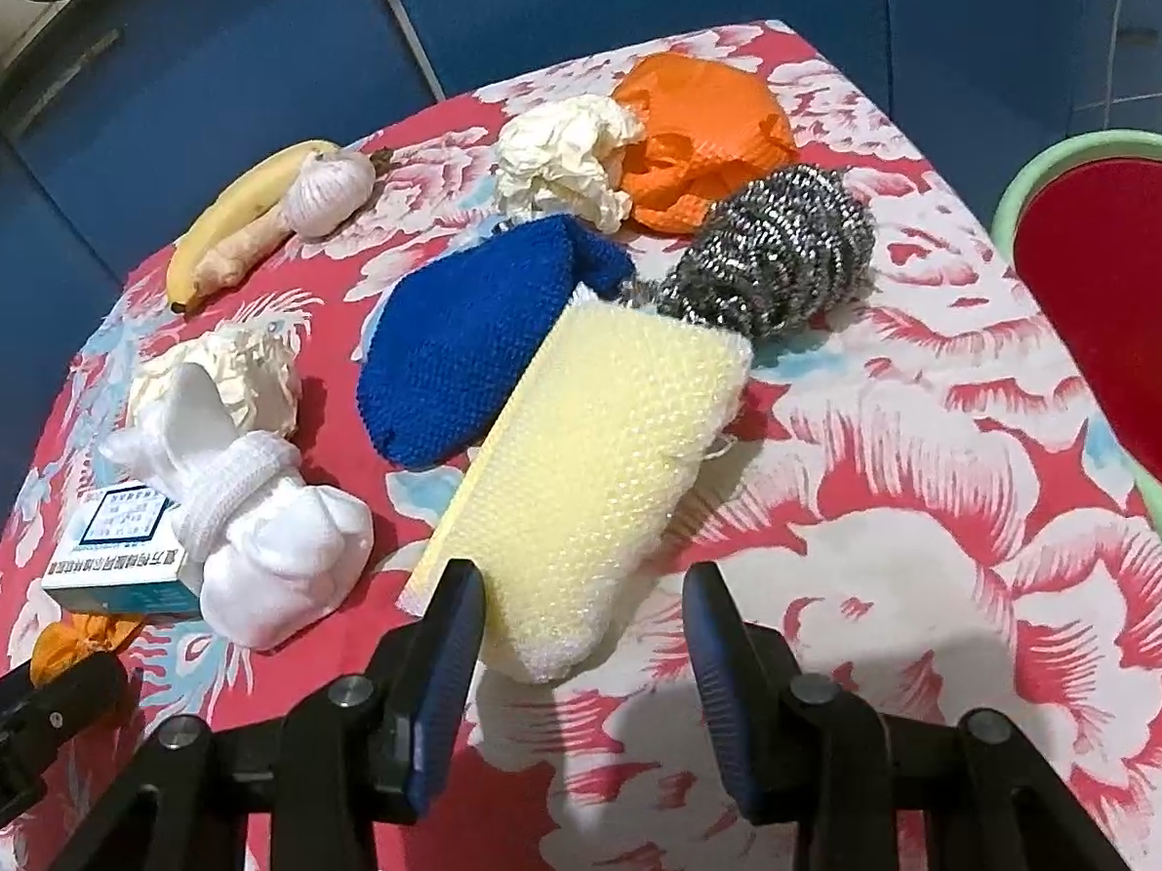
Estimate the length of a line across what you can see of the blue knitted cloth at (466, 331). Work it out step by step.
Real size ≈ 8.8 cm
Opposite edges: (368, 433), (576, 219)
Apparent size = √((576 - 368)² + (433 - 219)²) = 298 px
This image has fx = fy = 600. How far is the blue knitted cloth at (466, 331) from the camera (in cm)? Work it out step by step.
Depth = focal length · real size / apparent size = 600 · 8.8 / 298 = 17.7 cm
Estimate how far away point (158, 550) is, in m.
0.15
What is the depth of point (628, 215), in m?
0.21
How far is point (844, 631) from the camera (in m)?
0.12
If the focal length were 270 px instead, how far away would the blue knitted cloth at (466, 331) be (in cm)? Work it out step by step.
Depth = focal length · real size / apparent size = 270 · 8.8 / 298 = 8.0 cm
